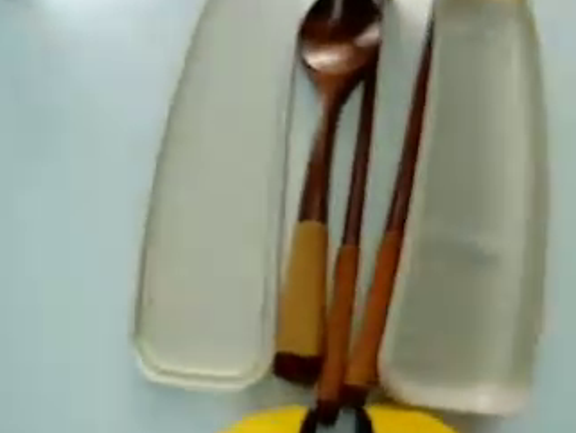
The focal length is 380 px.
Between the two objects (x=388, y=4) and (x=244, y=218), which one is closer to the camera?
(x=244, y=218)

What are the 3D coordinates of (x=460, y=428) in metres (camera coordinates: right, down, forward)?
(0.059, 0.075, 0.107)

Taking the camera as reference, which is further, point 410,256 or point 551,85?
point 551,85

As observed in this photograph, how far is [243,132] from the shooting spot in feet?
0.515

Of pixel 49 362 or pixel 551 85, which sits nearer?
pixel 49 362

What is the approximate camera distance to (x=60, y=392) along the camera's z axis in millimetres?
125

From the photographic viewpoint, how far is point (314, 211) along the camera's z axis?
0.135 m

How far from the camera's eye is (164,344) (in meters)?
0.129

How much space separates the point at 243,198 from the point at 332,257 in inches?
1.64

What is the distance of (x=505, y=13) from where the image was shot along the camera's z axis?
0.175 m

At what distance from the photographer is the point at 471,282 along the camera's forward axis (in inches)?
4.91

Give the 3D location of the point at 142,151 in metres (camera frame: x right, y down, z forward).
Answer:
(-0.066, -0.030, 0.160)

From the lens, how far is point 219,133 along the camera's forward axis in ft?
0.518

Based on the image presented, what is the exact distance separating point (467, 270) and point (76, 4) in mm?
312

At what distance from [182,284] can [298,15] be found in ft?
0.481

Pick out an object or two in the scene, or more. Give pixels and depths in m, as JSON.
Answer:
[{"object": "chopsticks", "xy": [350, 254], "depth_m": 0.132}]

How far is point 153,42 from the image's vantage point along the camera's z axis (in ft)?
0.616
